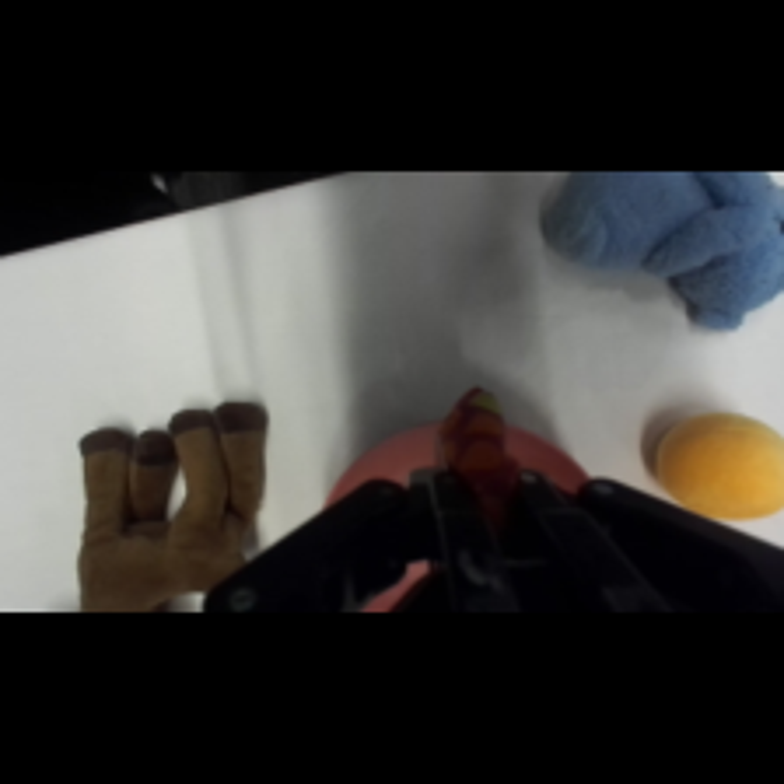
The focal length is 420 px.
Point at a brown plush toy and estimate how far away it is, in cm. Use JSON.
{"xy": [131, 558], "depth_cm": 26.2}
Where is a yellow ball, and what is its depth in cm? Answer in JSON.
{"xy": [722, 467], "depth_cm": 23.4}
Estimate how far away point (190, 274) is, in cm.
29.6
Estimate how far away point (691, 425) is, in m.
0.252
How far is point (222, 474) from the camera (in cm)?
27.6
